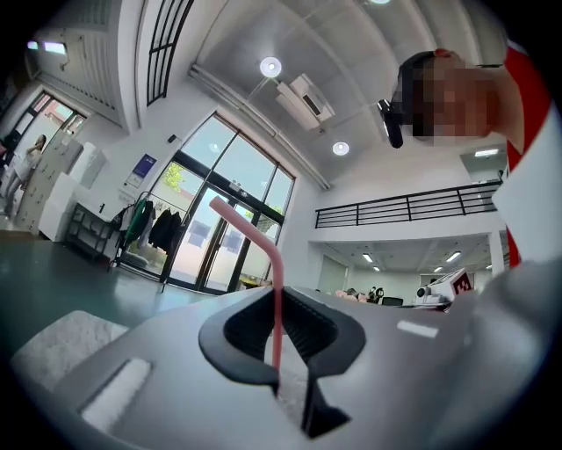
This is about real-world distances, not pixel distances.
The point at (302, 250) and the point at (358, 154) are 15.1 ft apart.
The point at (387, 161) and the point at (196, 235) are 21.0 ft apart.
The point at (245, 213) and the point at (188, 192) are 5.0 ft apart.
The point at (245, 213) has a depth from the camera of 11.7 ft.
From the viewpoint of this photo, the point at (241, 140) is 12.0 ft away.
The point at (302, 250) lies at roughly 14.9 ft from the camera.
